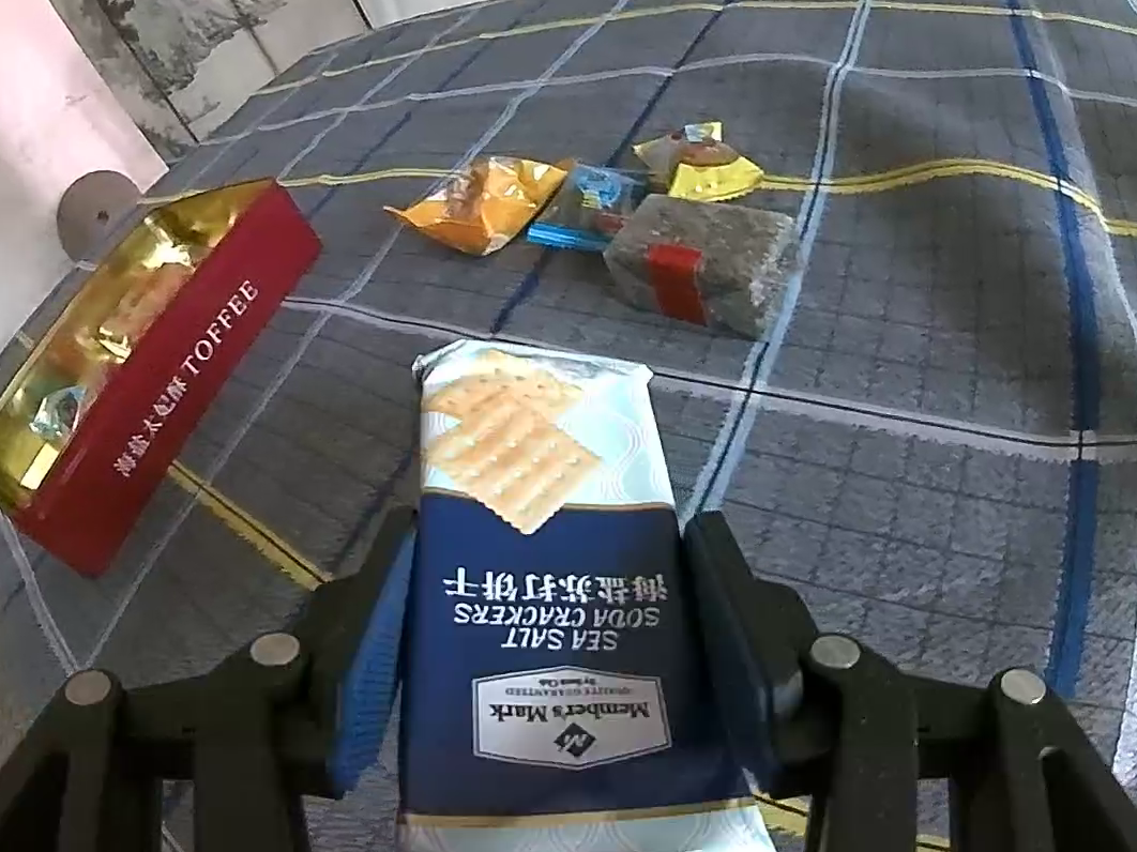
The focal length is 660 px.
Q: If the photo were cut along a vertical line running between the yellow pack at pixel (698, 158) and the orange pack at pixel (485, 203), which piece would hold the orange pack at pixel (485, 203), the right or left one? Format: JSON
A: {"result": "left"}
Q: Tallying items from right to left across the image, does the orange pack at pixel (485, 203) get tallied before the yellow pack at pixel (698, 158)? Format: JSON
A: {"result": "no"}
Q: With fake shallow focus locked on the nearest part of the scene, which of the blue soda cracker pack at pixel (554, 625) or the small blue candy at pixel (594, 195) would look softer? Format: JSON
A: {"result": "the small blue candy"}
